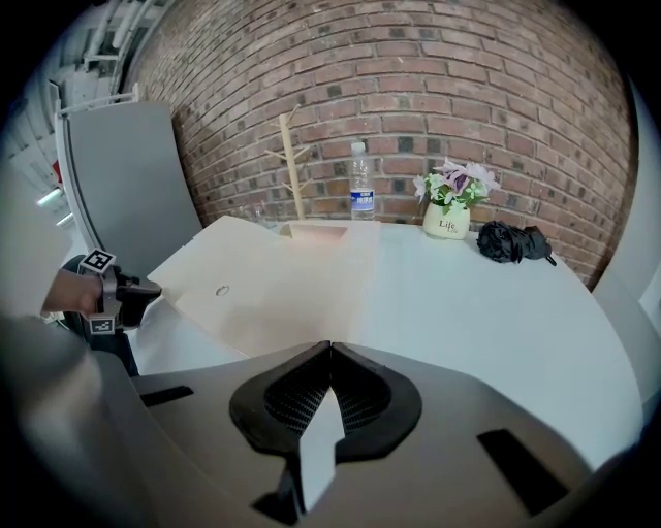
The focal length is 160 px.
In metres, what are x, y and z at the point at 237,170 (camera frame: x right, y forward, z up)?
(-0.389, 0.536, 0.395)

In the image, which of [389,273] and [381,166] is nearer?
[389,273]

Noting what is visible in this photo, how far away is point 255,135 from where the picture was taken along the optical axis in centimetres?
43.3

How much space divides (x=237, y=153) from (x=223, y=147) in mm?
90

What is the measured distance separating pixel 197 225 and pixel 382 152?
928 mm

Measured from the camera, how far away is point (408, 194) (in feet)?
1.351

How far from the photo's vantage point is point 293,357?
0.085 meters

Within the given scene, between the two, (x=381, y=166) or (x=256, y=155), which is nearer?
(x=381, y=166)

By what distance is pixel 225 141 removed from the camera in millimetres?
469

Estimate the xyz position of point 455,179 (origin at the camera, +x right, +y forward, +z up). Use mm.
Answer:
(276, 261, 187)

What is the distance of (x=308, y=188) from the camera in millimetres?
502

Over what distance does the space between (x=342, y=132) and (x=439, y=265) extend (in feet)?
1.423

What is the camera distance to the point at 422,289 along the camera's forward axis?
0.757 ft

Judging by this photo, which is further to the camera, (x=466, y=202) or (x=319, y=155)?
(x=319, y=155)

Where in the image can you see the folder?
[269,294]

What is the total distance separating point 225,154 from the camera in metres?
0.502

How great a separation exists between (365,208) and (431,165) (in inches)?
9.33

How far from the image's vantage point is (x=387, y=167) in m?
0.389
